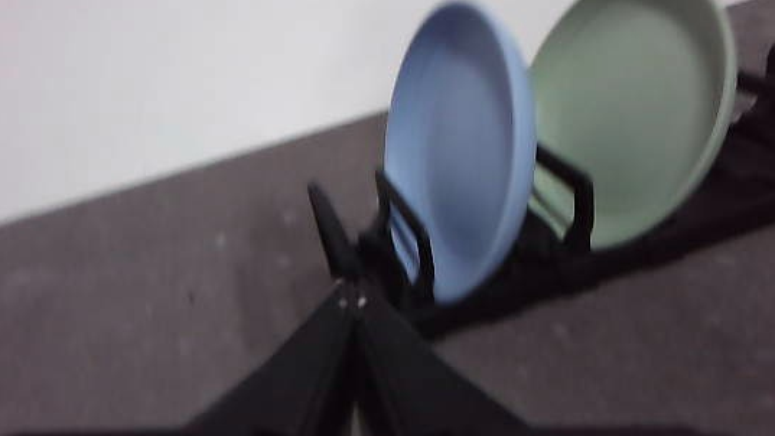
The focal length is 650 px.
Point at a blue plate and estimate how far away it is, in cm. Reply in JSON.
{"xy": [462, 142], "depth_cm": 44.5}
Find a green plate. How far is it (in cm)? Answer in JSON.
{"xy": [635, 68], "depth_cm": 45.1}
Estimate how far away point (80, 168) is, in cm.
72.9
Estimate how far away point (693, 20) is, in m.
0.409
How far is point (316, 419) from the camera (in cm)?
8.5
